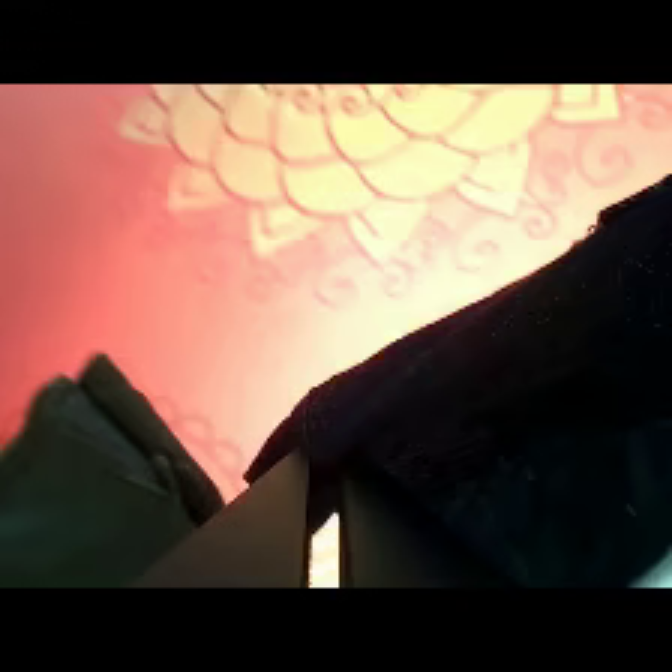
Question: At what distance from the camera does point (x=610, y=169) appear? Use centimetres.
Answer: 54.7 centimetres.

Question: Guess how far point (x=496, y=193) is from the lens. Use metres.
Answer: Estimated at 0.573 metres.

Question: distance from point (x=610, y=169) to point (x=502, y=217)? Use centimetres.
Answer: It's about 8.6 centimetres.

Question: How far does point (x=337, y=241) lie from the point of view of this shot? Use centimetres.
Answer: The camera is 61.4 centimetres from point (x=337, y=241).

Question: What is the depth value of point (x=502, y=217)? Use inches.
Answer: 22.4 inches.

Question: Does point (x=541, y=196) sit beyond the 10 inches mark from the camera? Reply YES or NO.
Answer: YES

